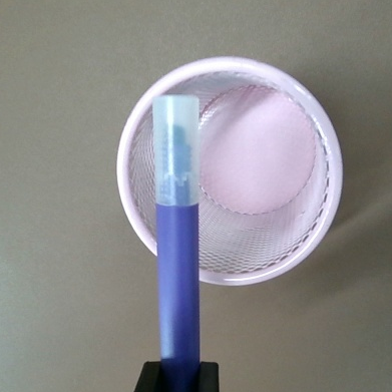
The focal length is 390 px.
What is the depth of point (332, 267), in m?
0.253
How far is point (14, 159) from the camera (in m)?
0.283
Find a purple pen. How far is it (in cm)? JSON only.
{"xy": [177, 286], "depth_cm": 14.1}
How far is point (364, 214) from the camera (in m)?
0.238
